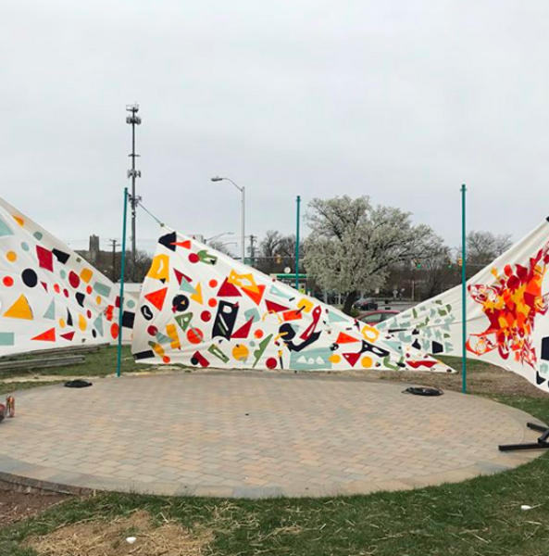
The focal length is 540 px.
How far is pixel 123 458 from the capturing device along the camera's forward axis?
531 cm

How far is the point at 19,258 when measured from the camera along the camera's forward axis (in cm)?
897

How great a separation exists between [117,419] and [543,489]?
4.99m

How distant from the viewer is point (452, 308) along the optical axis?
9.44m

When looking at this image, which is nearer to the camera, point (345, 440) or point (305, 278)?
point (345, 440)

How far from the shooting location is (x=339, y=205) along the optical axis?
40.7 meters

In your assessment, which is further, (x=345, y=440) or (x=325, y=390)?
(x=325, y=390)

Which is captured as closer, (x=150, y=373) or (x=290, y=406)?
(x=290, y=406)

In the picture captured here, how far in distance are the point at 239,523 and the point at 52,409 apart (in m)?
4.73

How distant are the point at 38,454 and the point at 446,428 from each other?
4.80 meters

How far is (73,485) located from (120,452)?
1023mm

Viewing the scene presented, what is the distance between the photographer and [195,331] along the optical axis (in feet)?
34.0

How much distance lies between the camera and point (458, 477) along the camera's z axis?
16.2 feet

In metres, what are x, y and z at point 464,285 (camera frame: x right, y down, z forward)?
(3.17, 0.13, 8.98)

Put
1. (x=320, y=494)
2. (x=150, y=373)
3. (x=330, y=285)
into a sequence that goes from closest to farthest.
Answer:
(x=320, y=494) < (x=150, y=373) < (x=330, y=285)

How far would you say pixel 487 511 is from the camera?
13.4 feet

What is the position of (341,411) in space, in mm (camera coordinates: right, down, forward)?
(964, 1934, 7766)

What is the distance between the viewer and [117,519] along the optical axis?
390cm

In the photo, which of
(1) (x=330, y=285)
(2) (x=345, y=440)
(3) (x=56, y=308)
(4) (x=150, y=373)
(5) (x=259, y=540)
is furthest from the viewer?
(1) (x=330, y=285)

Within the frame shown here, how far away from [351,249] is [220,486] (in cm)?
3541

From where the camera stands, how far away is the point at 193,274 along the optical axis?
420 inches

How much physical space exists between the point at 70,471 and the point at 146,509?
3.89ft

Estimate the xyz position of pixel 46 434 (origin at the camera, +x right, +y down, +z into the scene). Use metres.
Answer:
(-2.63, 1.80, 6.20)
